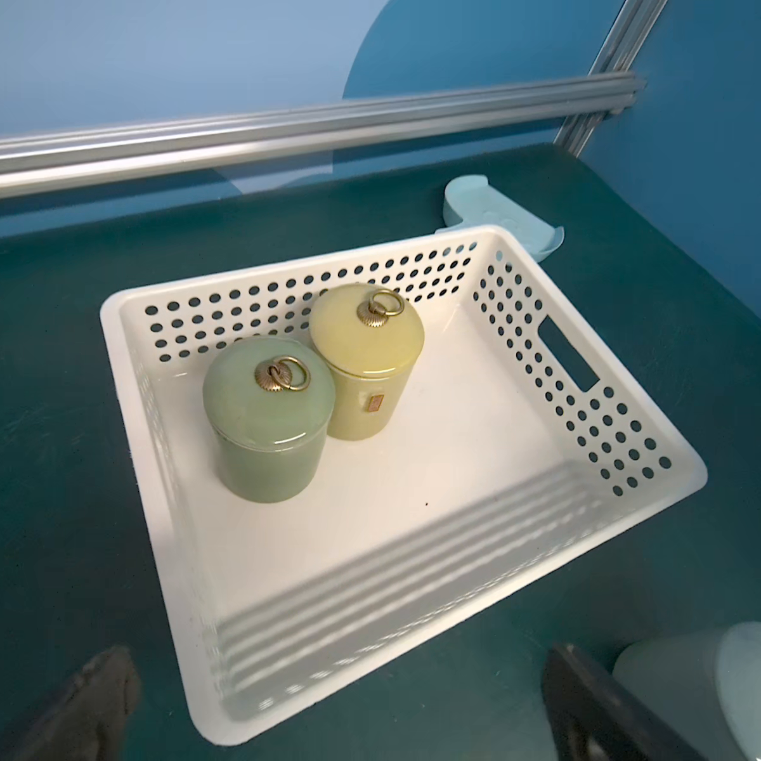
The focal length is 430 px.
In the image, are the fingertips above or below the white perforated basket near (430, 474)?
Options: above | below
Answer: below
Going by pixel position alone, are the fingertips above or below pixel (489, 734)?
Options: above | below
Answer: above
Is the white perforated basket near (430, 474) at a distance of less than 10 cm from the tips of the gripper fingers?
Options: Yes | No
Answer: No
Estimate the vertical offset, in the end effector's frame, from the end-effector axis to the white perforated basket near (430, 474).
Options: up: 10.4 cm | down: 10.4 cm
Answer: down: 10.4 cm
